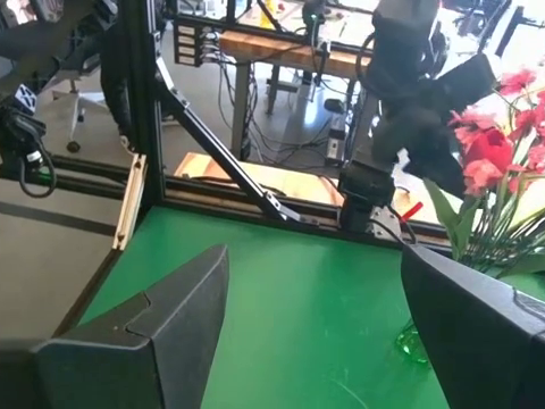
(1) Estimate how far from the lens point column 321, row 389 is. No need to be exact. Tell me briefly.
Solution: Looks like 44 cm.
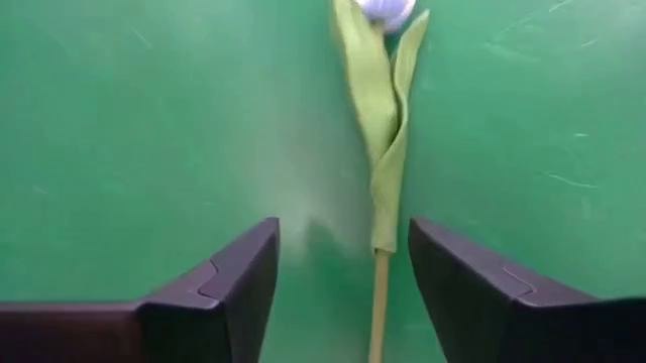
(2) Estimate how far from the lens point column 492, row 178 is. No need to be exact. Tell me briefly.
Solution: Looks like 13 cm.
